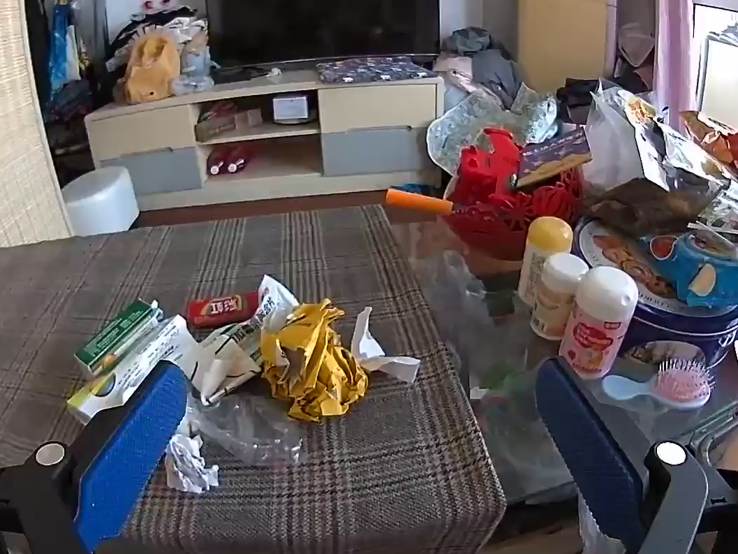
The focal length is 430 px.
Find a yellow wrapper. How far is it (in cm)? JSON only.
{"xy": [314, 373], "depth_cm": 31.5}
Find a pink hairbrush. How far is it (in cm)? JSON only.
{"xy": [682, 383], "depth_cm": 32.0}
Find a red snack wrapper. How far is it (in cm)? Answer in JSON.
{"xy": [213, 310], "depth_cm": 45.7}
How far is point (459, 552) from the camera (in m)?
0.29
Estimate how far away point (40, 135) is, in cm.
109.2
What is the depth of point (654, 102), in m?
1.37
